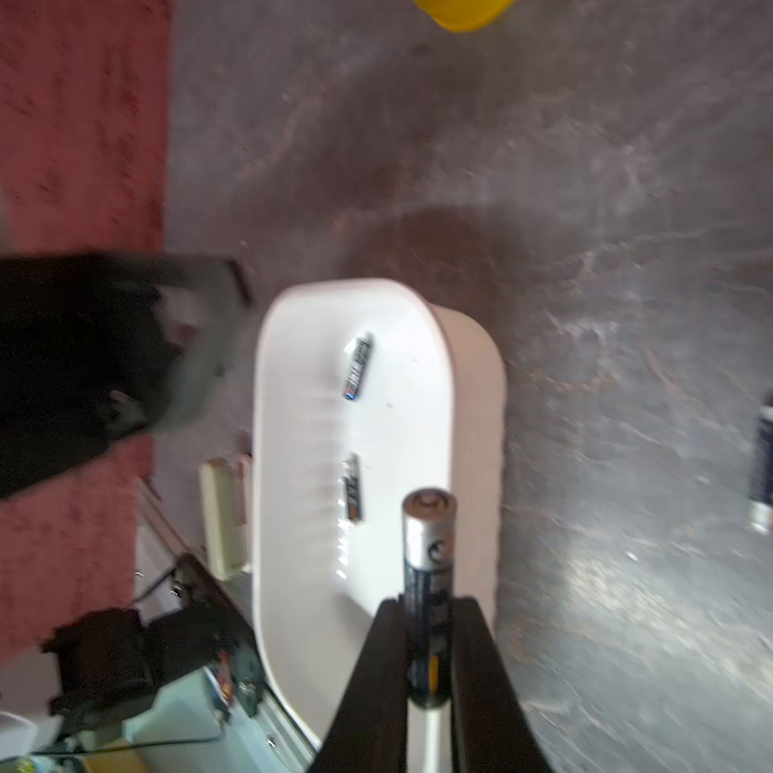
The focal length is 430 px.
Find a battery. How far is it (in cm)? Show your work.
Location: (427, 505)
Edges: (429, 488), (429, 707)
Apparent size = 707 - 488 = 219 px
True size ≈ 4.2 cm
Depth = focal length * true size / apparent size = 430 * 4.2 / 219 = 8.2 cm
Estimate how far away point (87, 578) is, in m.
0.661
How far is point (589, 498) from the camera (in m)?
0.207
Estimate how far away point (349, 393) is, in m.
0.310
